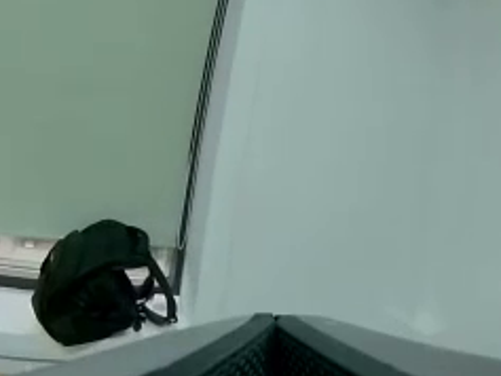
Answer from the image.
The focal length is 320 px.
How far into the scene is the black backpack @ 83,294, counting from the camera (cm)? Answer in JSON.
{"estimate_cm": 81.3}
